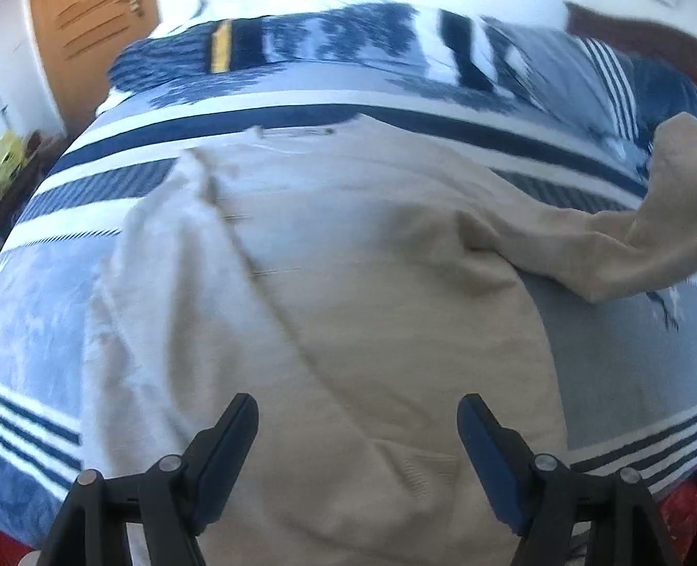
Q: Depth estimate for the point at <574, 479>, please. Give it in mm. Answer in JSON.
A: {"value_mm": 54}
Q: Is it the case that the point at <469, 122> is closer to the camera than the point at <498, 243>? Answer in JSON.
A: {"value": false}
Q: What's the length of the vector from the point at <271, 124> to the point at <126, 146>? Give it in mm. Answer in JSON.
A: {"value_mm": 316}
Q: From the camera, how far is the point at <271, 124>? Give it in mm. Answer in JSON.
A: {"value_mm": 480}
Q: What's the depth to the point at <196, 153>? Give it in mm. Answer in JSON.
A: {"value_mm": 424}
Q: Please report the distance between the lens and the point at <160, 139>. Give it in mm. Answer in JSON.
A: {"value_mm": 480}
